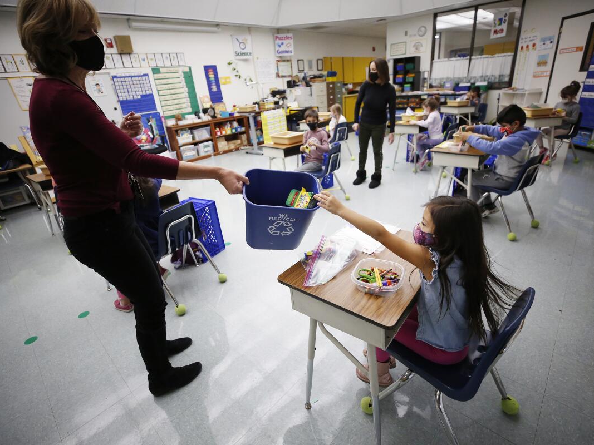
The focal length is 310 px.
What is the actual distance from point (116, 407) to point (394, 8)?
9122mm

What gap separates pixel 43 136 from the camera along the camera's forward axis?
1.04 m

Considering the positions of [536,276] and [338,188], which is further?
[338,188]

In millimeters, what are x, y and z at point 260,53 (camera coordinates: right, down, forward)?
(-963, -4473, 8080)

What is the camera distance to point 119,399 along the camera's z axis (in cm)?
173

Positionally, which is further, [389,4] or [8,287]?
[389,4]

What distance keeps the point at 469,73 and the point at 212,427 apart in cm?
922

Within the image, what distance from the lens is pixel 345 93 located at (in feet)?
31.6

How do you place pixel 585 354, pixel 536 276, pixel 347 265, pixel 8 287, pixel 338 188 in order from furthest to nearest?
pixel 338 188 → pixel 8 287 → pixel 536 276 → pixel 585 354 → pixel 347 265

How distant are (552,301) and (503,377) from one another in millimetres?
859

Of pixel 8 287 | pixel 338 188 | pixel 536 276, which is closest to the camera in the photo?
pixel 536 276

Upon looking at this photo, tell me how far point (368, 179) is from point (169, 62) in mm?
5063

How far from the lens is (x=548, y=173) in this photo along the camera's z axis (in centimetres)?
453

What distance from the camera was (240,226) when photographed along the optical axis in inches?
146

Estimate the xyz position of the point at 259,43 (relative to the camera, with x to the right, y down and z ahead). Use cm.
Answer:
(-97, -469, 801)

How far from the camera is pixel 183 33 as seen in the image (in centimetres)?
670

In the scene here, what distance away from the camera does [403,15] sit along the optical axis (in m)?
7.73

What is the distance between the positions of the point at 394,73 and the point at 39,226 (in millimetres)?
9012

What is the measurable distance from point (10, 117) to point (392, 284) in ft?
22.1

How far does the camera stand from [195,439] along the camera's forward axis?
148cm

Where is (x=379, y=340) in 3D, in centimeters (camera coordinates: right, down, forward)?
(29, 42, 108)

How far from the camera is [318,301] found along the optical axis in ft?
3.94

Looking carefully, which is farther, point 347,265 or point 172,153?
point 172,153
